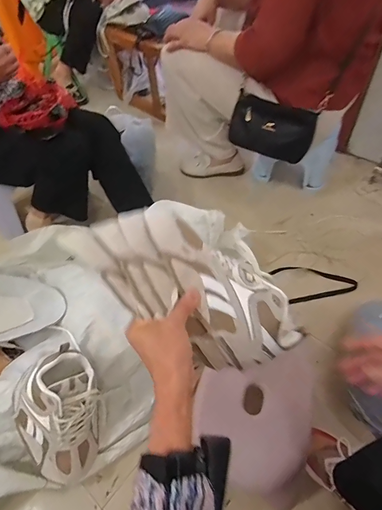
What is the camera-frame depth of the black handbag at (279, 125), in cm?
91.0
